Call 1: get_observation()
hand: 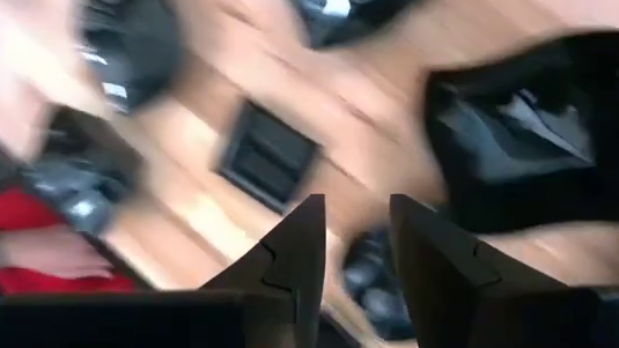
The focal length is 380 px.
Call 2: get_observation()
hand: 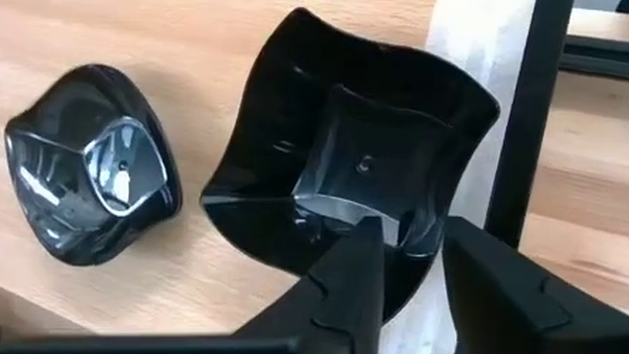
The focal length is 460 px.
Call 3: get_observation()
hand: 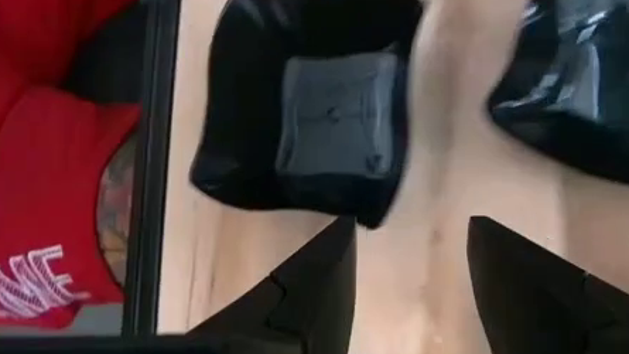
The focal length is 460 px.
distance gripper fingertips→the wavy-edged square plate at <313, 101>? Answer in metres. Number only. 0.107
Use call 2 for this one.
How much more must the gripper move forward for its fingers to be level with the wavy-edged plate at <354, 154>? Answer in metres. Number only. 0.063
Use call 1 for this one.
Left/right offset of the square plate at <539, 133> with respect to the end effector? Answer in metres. 0.090 right
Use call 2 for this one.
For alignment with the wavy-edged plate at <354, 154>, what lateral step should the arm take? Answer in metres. 0.019 left
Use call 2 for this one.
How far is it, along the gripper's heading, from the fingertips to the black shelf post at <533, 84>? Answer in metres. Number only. 0.043
